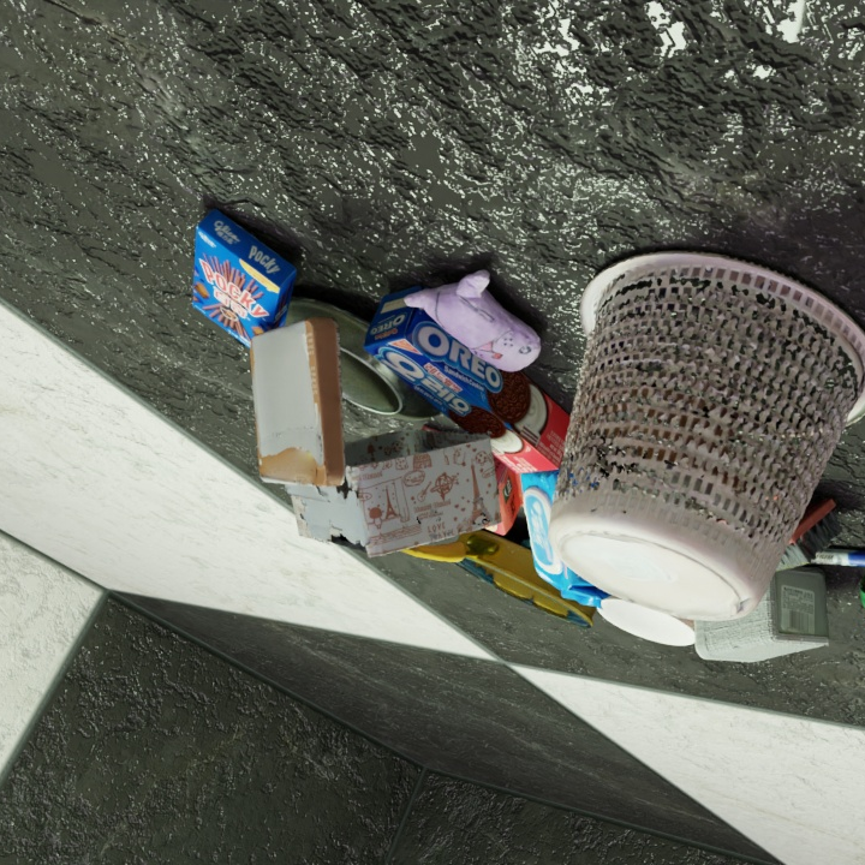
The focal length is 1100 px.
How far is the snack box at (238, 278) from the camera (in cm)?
96.6
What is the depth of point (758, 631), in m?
1.072
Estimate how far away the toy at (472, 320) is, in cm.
86.8
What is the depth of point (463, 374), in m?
0.924
